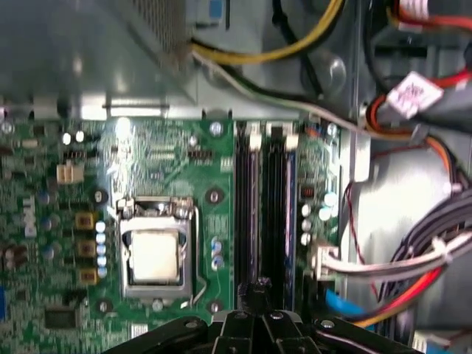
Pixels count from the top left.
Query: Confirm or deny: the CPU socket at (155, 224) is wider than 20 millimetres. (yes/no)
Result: yes
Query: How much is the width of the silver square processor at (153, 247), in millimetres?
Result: 31 millimetres
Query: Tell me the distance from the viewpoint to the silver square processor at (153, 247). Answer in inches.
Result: 7.3 inches
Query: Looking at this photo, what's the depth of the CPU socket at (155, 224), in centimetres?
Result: 18.6 centimetres
